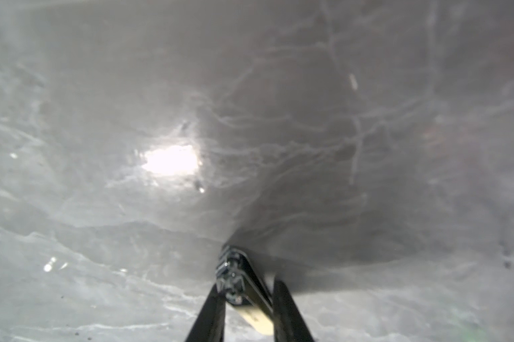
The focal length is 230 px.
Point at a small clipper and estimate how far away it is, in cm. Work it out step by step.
Location: (242, 288)
Edges: (228, 302), (263, 281)
Apparent size = √((263 − 228)² + (302 − 281)²) = 41 px
Real size ≈ 1.6 cm
Depth = focal length × real size / apparent size = 230 × 1.6 / 41 = 9.0 cm
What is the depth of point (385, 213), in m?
0.08
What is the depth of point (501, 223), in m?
0.08
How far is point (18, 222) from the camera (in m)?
0.09
